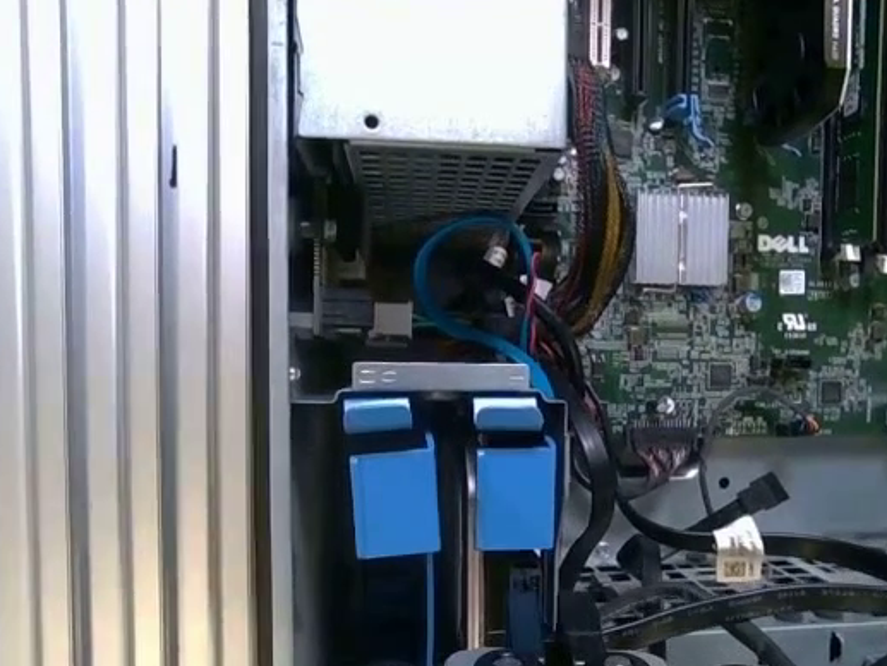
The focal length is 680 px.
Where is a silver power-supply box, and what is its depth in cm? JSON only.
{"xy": [441, 86], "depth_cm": 15.5}
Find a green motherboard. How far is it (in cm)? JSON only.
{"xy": [867, 344], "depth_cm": 32.8}
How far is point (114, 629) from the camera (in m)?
0.307
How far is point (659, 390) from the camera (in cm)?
31.6
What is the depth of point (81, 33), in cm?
29.3
